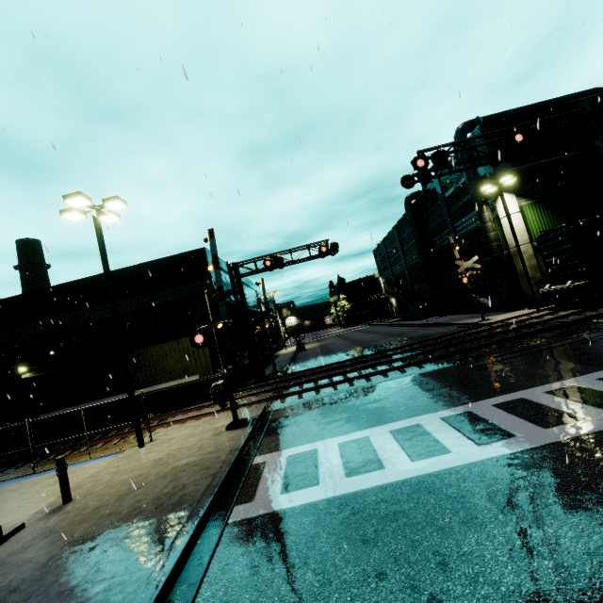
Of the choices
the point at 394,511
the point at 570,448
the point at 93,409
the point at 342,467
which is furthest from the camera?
the point at 93,409

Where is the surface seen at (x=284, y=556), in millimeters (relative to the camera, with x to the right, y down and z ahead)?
(-260, 3797, 4492)

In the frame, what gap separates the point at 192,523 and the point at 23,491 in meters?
9.21

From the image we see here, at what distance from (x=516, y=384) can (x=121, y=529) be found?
1065 cm

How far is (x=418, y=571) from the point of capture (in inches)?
145

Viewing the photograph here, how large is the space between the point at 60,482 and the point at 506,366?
47.5 feet

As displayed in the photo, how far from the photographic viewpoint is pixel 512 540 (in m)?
3.79

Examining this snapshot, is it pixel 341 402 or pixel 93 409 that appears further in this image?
pixel 93 409

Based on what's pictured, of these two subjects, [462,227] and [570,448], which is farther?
[462,227]

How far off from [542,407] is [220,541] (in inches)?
297

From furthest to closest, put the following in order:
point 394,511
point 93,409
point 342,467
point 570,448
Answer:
point 93,409, point 342,467, point 570,448, point 394,511

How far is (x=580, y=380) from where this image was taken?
26.8ft

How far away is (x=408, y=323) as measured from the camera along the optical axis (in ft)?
130

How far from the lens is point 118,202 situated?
12.2 m

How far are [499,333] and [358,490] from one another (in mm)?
14277

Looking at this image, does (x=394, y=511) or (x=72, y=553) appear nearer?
(x=394, y=511)

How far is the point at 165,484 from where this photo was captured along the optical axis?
24.7ft

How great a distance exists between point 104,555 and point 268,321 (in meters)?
18.8

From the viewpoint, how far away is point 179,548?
15.8 feet

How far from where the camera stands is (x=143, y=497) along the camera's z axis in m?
7.14

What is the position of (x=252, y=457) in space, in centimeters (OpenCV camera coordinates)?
(-138, 434, 840)

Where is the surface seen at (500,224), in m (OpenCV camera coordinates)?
(16.15, -6.22, 24.44)

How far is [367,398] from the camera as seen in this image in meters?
11.5
